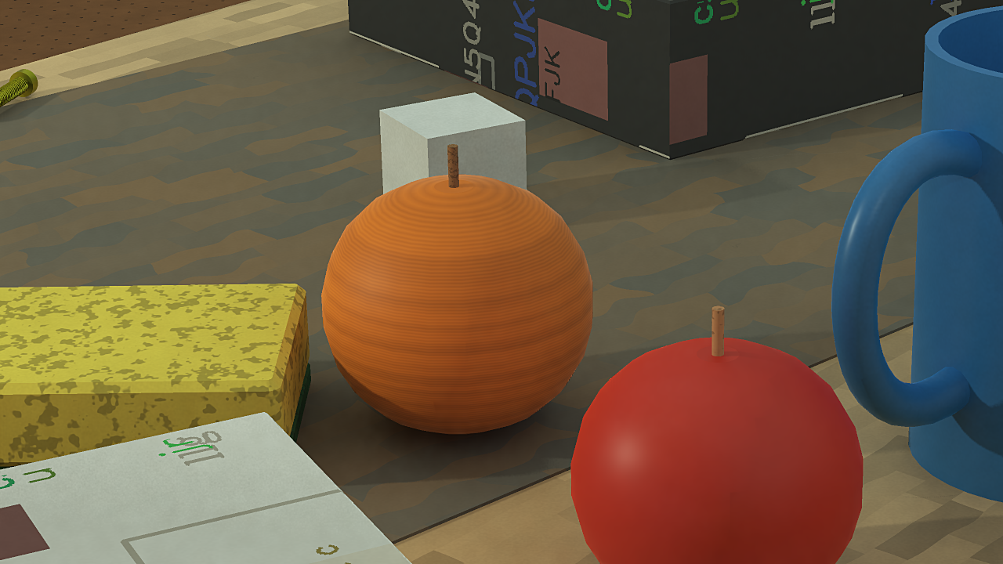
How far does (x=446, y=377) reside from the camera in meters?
0.565

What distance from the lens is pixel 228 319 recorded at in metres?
0.596

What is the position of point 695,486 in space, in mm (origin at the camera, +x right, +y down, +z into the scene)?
(38, 40, 480)

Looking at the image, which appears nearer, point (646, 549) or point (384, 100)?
point (646, 549)

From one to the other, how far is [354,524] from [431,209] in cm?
18.6

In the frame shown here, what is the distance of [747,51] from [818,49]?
31mm

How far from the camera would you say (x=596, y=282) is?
0.685 m

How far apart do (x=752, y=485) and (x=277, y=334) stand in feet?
0.496

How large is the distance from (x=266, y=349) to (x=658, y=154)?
23.9cm

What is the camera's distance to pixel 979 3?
0.844 m

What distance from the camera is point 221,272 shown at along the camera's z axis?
2.294 feet

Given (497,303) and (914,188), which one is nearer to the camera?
(914,188)

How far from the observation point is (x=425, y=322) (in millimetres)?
561

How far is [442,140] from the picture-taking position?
708 mm

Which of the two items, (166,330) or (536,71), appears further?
(536,71)

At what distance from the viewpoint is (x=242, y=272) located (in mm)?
699

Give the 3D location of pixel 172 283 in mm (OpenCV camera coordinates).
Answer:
(-93, 0, 693)
